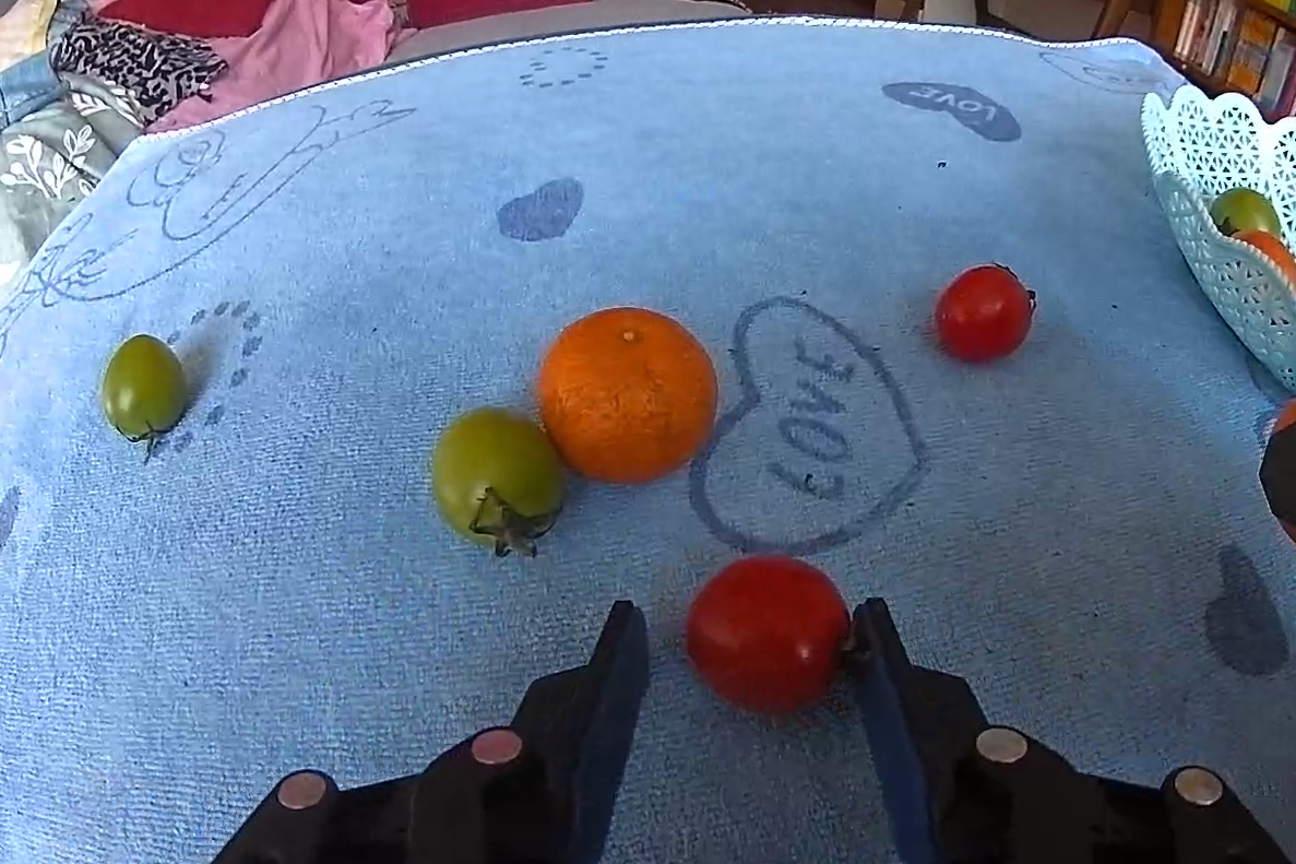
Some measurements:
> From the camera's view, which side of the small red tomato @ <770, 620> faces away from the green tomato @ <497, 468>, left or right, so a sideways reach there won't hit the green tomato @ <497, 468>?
Right
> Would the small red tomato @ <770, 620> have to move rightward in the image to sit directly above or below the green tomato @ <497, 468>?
No
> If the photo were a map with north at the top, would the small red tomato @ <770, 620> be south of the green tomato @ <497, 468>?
Yes
